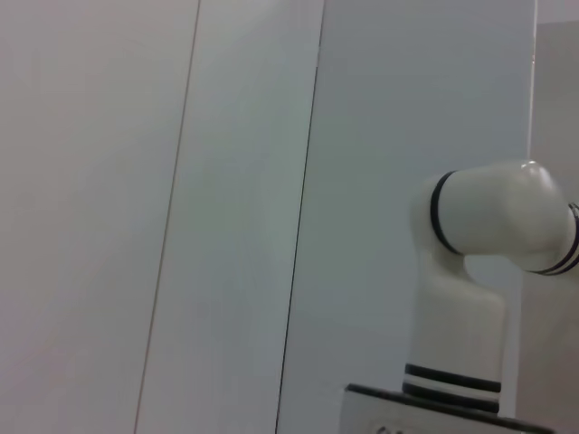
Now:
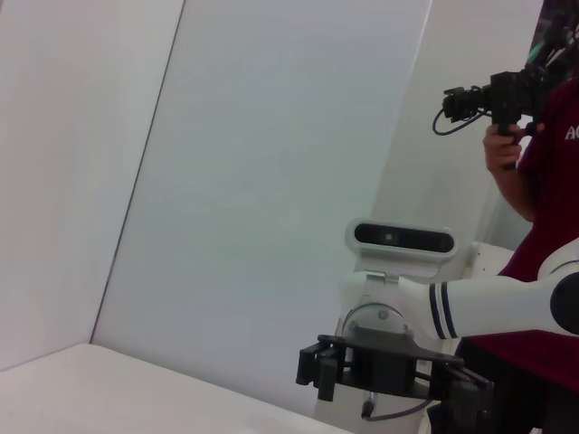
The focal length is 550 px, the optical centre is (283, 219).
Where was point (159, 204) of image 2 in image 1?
[316, 335]
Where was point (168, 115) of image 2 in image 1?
[311, 252]
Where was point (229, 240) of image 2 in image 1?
[387, 360]
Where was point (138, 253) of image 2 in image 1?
[305, 384]
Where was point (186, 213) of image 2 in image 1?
[342, 340]
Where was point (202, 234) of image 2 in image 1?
[360, 358]
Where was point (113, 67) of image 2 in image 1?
[261, 223]
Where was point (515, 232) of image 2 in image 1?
out of view
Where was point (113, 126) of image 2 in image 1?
[267, 272]
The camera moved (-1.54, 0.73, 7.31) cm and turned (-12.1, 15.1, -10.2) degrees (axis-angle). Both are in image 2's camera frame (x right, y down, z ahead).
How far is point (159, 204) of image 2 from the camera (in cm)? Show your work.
In image 1: (316, 335)
Lens distortion: small
Without the rotation = (316, 335) rotated by (12.1, -15.1, 10.2) degrees = (160, 209)
Shift in y = 209 - 204 = 5 px, too small to triangulate
Depth by eye ≈ 94.4 cm
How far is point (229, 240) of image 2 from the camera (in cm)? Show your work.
In image 1: (387, 360)
Lens distortion: small
Without the rotation = (387, 360) rotated by (12.1, -15.1, 10.2) degrees = (225, 243)
Shift in x = 225 - 229 = -4 px, too small to triangulate
Depth by eye ≈ 92.3 cm
